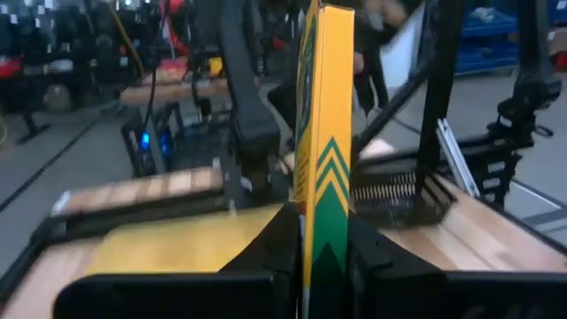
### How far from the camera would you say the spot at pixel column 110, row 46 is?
about 345.7cm

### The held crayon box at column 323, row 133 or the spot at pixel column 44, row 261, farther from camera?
the spot at pixel column 44, row 261

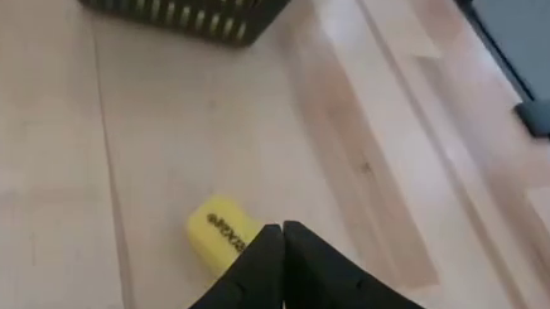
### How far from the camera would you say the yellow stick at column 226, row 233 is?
about 14.3cm

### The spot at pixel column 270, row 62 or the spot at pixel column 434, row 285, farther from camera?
the spot at pixel column 270, row 62

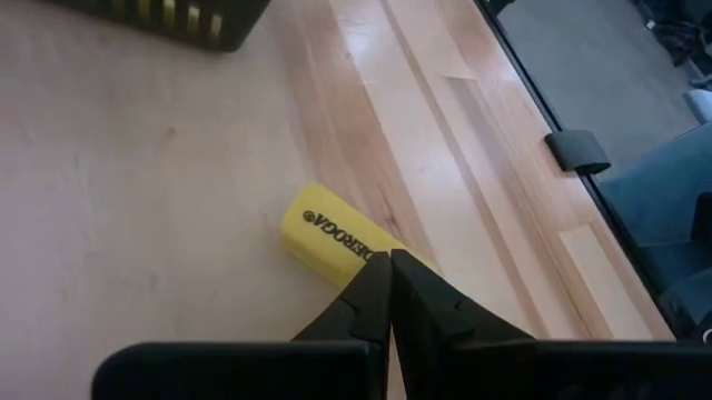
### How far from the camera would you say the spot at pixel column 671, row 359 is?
about 3.5cm

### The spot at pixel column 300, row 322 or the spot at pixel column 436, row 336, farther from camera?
the spot at pixel column 300, row 322

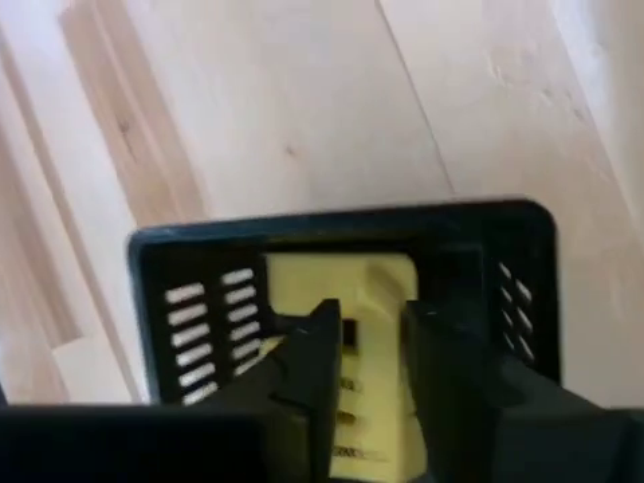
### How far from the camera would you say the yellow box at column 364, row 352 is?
about 11.2cm

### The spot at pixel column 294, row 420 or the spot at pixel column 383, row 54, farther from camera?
the spot at pixel column 383, row 54

